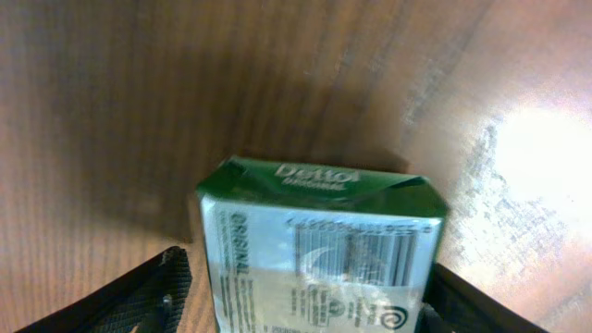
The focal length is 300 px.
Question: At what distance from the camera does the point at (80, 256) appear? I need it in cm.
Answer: 12.0 cm

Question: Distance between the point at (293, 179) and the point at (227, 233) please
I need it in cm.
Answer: 2.0 cm

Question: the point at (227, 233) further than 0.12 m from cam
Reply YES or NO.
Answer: NO

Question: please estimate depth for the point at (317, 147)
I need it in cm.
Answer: 8.5 cm

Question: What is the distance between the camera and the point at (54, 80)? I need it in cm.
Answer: 9.0 cm

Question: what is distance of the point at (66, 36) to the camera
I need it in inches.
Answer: 3.3 in

